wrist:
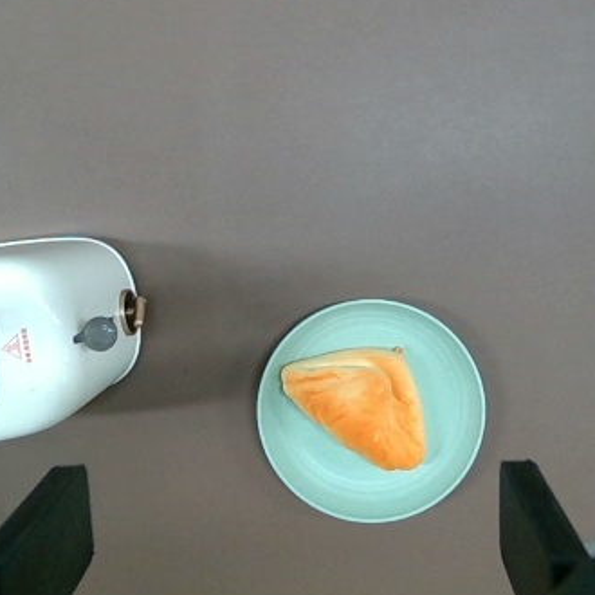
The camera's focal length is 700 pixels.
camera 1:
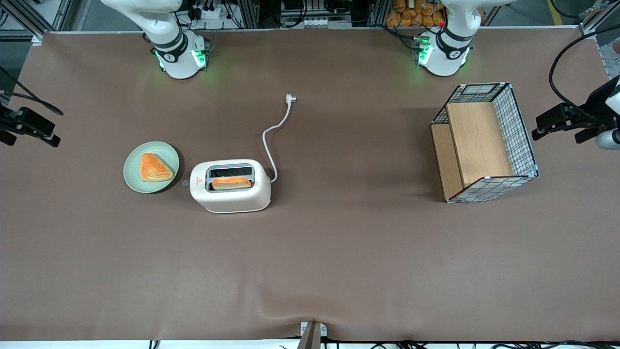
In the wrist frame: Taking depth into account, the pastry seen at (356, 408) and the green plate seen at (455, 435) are four inches apart.
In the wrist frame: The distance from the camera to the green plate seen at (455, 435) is twenty-four inches.
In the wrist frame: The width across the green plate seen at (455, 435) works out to eight inches.
